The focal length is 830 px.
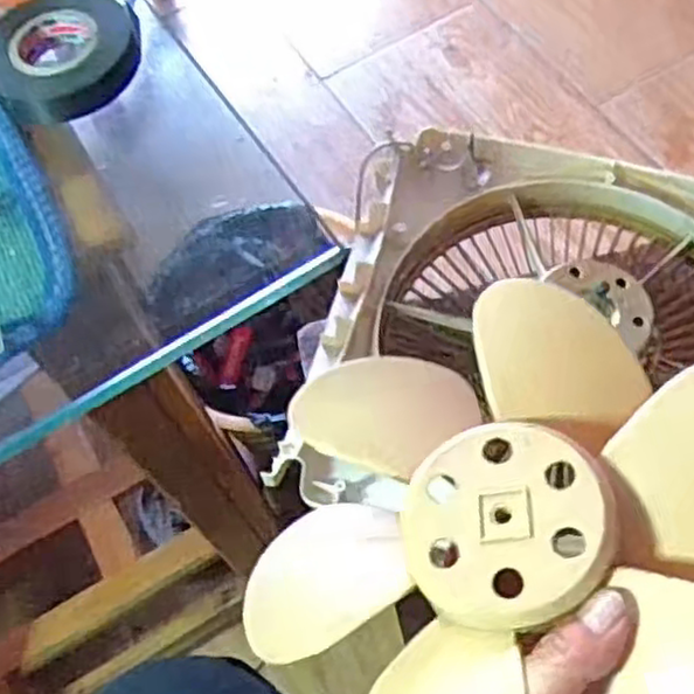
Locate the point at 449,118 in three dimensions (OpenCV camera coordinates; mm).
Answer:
(154, -344, 1269)

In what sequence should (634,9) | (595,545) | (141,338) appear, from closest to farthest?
(595,545) → (141,338) → (634,9)

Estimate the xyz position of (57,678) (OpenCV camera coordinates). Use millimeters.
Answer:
(-292, 335, 834)

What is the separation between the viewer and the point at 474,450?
36.8 cm

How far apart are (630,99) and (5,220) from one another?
110.1 cm

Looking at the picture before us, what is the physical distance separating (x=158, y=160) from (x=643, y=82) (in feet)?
2.389

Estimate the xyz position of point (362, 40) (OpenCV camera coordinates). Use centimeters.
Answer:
(2.6, -49.9, 137.8)

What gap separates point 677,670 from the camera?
308 millimetres

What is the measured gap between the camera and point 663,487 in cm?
34.7

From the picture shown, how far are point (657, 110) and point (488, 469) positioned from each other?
3.425 ft

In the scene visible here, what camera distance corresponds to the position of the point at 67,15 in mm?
397

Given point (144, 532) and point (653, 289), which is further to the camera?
point (144, 532)

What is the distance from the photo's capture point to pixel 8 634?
3.238 feet

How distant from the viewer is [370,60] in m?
1.348

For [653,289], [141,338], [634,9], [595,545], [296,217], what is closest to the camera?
[595,545]

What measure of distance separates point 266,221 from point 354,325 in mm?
371

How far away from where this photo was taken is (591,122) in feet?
4.073

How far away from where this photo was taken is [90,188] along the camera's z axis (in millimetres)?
372

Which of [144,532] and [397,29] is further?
[397,29]

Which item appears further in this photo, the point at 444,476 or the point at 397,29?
the point at 397,29

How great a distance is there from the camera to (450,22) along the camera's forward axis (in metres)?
1.367

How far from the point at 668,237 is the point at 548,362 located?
11.95 inches

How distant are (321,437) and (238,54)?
3.874ft
